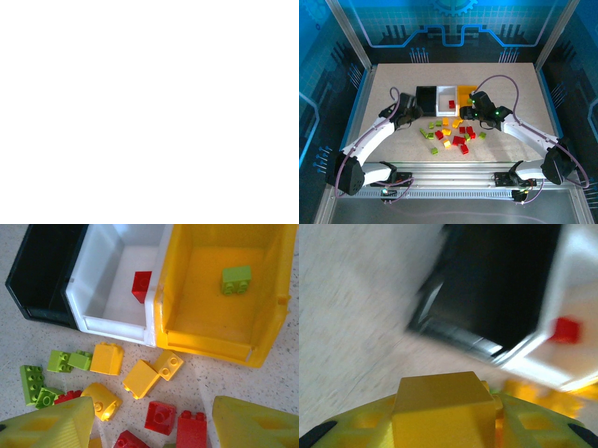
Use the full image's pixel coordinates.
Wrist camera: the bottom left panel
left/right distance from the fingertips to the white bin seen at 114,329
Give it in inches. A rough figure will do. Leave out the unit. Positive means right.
-2
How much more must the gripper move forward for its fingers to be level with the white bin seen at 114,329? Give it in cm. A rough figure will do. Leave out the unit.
16
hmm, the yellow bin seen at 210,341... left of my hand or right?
right
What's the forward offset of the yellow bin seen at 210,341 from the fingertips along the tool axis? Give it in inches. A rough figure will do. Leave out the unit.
4
